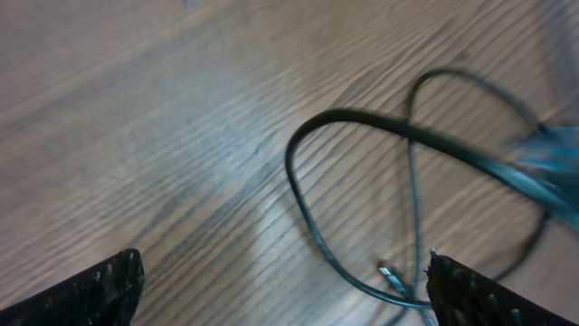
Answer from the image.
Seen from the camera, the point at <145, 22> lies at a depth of 20.3 cm.
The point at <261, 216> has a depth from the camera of 20.0 cm.
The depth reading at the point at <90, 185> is 18.2 cm.
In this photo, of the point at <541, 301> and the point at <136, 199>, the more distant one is the point at <541, 301>.
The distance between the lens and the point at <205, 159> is 19.8 cm.
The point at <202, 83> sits 20.5 cm from the camera.
